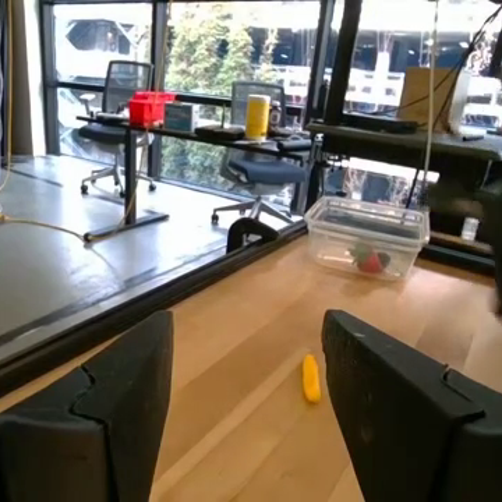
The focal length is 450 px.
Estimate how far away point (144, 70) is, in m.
3.627
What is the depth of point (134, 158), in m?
3.076
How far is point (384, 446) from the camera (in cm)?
7.6
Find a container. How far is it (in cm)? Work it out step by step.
Position in the image: (367, 237)
Endpoints: (309, 228), (420, 248)
Size in the image = √((420 - 309)² + (248 - 228)²) = 113 px
Real size ≈ 14.6 cm
Distance = focal length × real size / size in the image = 450 × 14.6 / 113 = 58.1 cm
